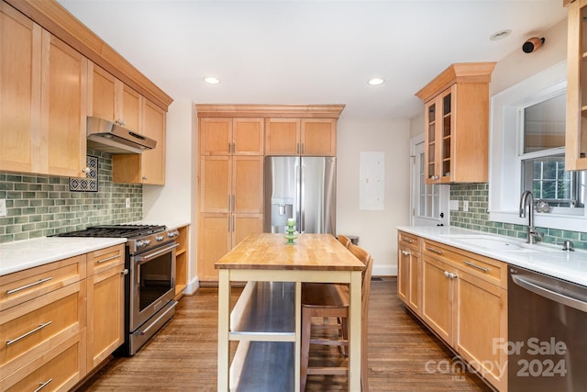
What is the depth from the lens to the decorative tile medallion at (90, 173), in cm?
250.6
